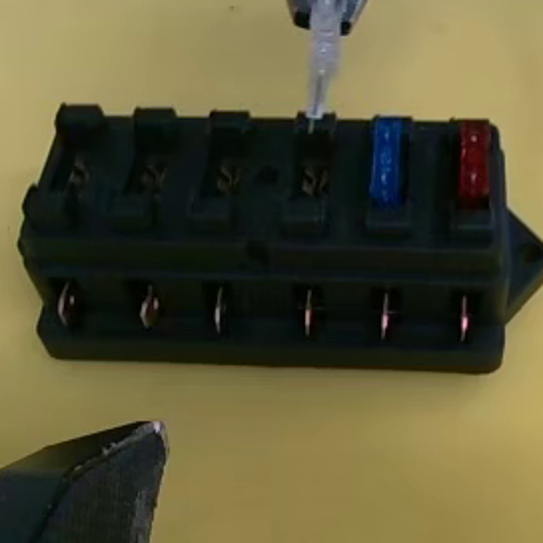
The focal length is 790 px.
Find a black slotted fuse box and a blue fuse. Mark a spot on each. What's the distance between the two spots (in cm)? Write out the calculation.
Black slotted fuse box: pixel (222, 238), depth ≈ 14.2 cm
Blue fuse: pixel (390, 128), depth ≈ 14.8 cm
Gap across the image ≈ 3.7 cm
Depth gap = 14.8 - 14.2 = 0.6 cm
Straight-line distance = √(gap across the image² + depth gap²) = √(3.7² + 0.6²) = 3.7 cm
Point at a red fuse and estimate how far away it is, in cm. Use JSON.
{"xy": [474, 130], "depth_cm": 14.7}
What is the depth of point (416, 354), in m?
0.151
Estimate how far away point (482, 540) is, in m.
0.139
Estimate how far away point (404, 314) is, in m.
0.150
